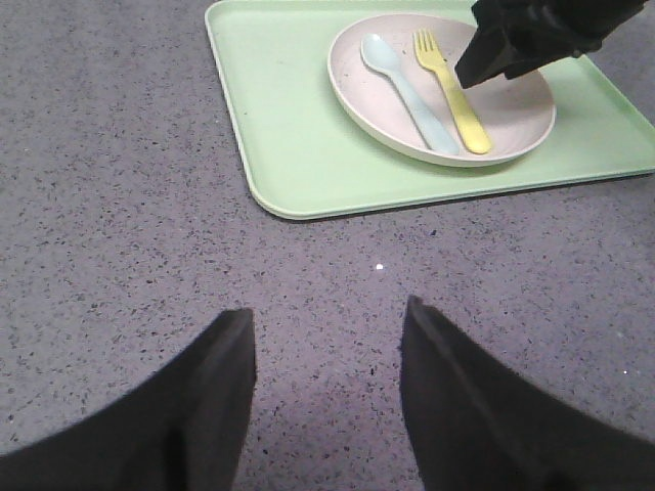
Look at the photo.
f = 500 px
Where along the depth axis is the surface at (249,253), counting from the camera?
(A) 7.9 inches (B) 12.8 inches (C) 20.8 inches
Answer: B
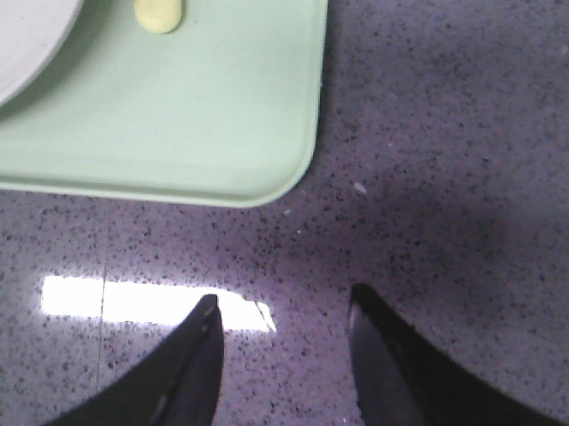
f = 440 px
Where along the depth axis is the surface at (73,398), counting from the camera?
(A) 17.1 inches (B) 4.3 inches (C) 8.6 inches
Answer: C
